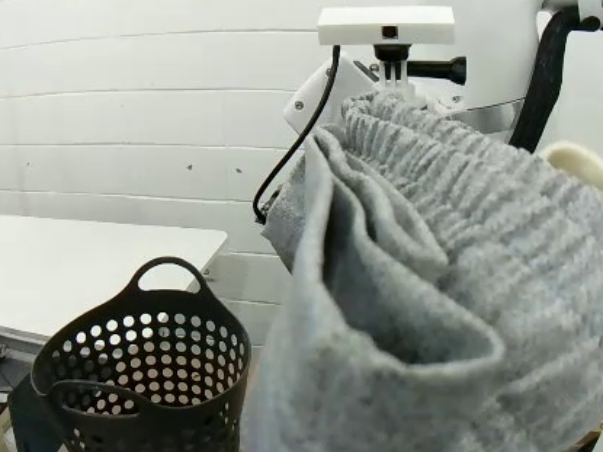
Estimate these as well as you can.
Input: Which is at less depth: pixel (116, 372) or pixel (587, 390)?
Output: Pixel (587, 390).
Input: What's the depth of pixel (565, 406) in this frame? Use centimeters.
Output: ~7.8 centimetres.
Input: Is pixel (134, 323) farther from the camera than pixel (282, 279), or is it the other way around?
Output: Pixel (282, 279).
